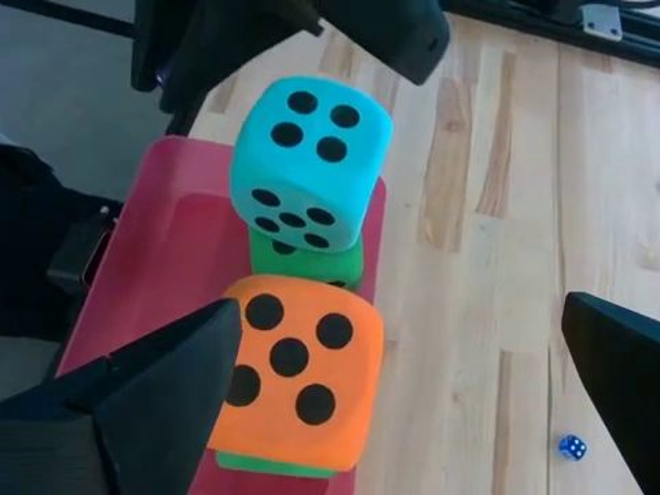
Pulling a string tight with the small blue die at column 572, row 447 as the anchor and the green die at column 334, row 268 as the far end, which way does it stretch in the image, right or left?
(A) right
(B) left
B
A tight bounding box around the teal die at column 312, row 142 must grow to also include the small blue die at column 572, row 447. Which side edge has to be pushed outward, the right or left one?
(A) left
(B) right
B
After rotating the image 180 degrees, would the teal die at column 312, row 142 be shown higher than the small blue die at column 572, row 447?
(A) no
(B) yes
A
